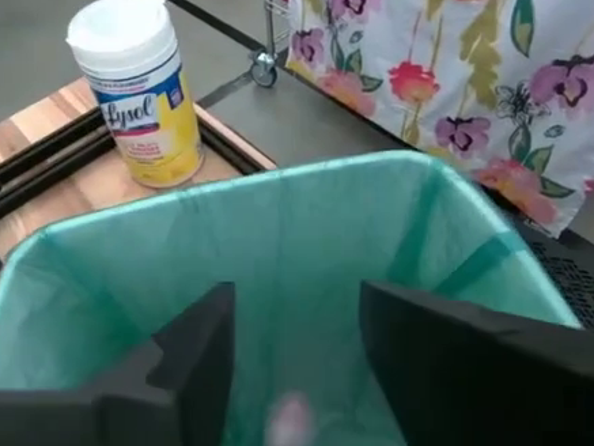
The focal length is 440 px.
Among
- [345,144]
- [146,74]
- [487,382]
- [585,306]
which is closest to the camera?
[487,382]

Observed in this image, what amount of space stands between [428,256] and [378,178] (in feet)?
0.178

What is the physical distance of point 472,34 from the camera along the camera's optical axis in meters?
1.131

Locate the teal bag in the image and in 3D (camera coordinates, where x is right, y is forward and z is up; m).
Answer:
(268,246), at (-0.016, 0.236, -0.013)

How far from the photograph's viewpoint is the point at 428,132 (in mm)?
1441

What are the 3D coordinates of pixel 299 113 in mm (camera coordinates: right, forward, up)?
(7, 1896, 469)

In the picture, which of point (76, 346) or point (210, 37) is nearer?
point (76, 346)

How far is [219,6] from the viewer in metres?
2.404

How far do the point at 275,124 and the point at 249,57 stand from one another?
491mm

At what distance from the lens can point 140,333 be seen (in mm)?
257

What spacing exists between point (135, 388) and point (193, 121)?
0.515 metres

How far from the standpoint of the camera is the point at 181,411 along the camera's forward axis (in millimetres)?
59

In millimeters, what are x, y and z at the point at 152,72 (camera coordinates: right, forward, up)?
(-149, 441, 155)

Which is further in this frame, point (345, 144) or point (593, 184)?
point (345, 144)

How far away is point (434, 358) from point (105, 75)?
0.450 m

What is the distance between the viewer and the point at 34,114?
0.663 meters

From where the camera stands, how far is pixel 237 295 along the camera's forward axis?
0.256 m

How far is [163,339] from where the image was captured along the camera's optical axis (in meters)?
0.073
